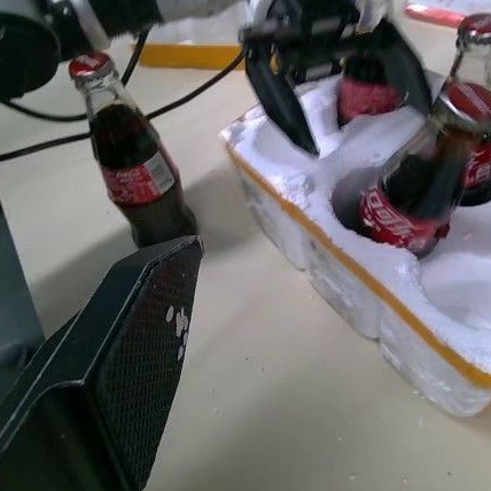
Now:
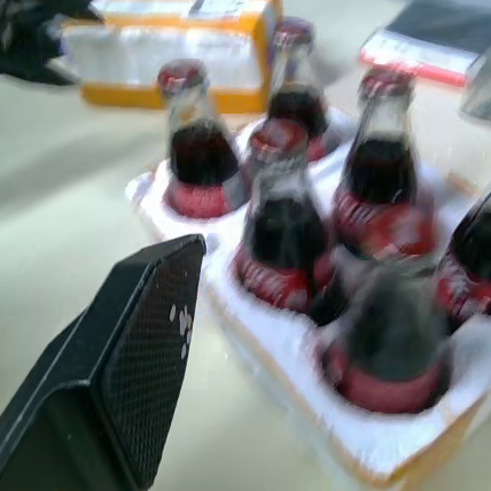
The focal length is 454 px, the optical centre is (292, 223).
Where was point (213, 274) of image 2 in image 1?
[315, 212]
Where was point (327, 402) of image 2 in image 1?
[437, 318]
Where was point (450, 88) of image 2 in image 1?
out of view
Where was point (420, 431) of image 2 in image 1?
out of view
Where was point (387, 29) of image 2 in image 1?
out of view
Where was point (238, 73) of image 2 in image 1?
hidden
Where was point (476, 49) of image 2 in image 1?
out of view
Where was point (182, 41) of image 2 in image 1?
out of view
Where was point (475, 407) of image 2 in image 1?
out of view
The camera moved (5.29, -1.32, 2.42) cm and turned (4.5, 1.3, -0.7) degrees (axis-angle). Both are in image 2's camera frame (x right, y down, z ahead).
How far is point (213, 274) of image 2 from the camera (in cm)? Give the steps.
In image 1: (315, 212)
Lens distortion: small
Without the rotation = (315, 212) rotated by (-4.5, -1.3, 0.7) degrees = (305, 248)
Shift in x = 305 - 213 = 92 px
Pixels from centre = 305 - 292 = 13 px
Depth = (focal length * move right - pixels from centre * move ahead) / shift = (454 * 5.29 - 13 * 2.42) / 92 = (2401.66 - 31.46) / 92 = 2370.2 / 92 = 25.8 cm
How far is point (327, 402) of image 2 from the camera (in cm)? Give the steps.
In image 1: (437, 318)
Lens distortion: small
Without the rotation = (437, 318) rotated by (-4.5, -1.3, 0.7) degrees = (427, 357)
Shift in x = 427 - 327 = 100 px
Pixels from centre = 427 - 292 = 135 px
Depth = (focal length * move right - pixels from centre * move ahead) / shift = (454 * 5.29 - 135 * 2.42) / 100 = (2401.66 - 326.7) / 100 = 2074.96 / 100 = 20.7 cm
